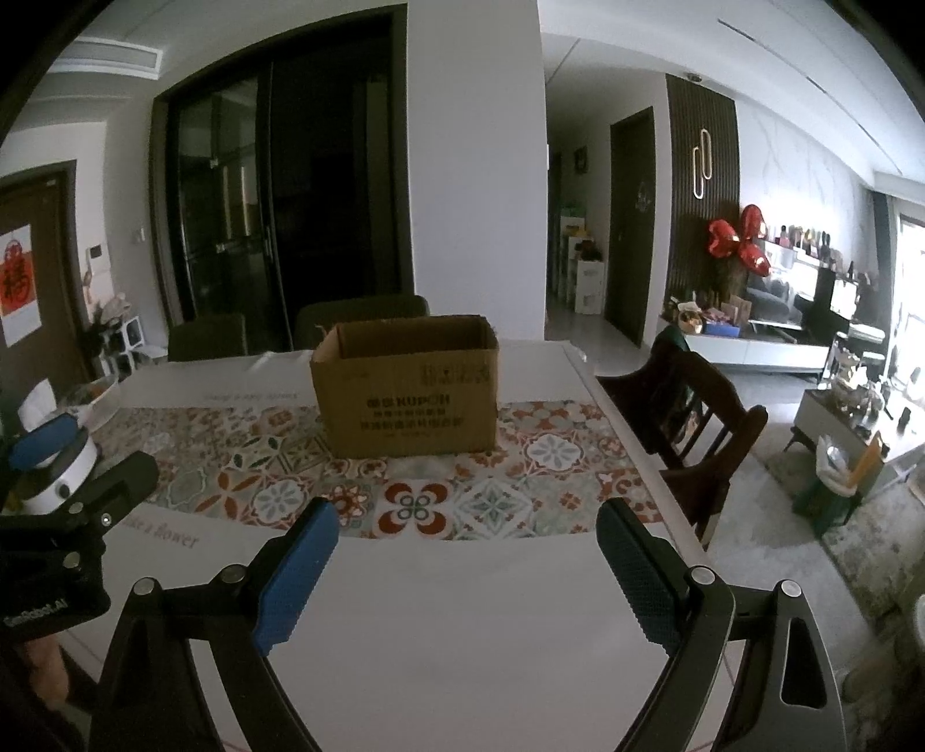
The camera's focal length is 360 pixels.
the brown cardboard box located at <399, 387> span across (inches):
8.7
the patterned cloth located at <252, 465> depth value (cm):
45.1
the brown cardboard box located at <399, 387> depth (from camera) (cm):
41.7
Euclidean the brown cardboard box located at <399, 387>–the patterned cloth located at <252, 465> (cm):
26.5
